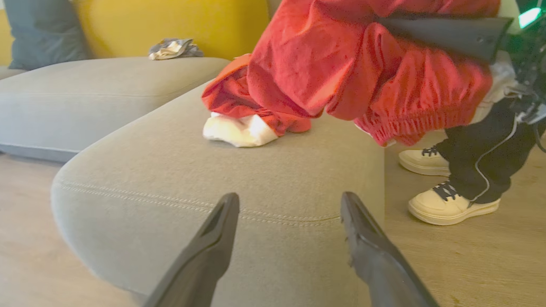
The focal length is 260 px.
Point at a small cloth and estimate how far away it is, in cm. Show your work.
Pixel: (173, 47)
Edge pixels: (150, 50), (197, 46)
Size in the image = √((197 - 150)² + (50 - 46)²) = 47 px
Actual size ≈ 19.7 cm
Distance from the camera = focal length · actual size / size in the image = 260 · 19.7 / 47 = 109.0 cm
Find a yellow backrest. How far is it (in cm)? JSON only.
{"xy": [133, 16], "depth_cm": 120.0}
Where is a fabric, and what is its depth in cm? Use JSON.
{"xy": [140, 188], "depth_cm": 37.0}
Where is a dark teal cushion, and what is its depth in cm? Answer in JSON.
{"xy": [48, 43], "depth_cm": 122.4}
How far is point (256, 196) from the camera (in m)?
0.333
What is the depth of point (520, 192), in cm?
85.9
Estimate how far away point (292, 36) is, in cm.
17.7
